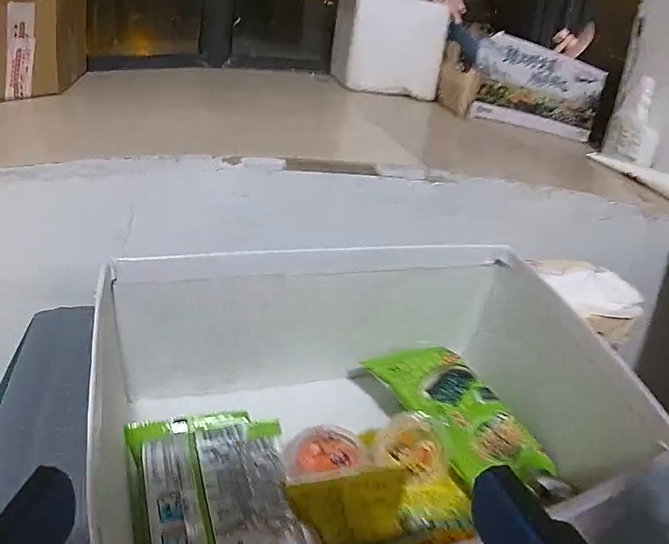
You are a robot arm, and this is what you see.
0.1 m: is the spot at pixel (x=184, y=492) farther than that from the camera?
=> Yes
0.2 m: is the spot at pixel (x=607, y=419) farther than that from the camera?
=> Yes
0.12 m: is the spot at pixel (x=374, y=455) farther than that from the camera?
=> Yes
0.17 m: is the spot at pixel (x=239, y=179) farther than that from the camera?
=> Yes
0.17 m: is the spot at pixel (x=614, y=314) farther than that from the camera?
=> Yes
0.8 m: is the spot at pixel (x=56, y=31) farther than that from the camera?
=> No
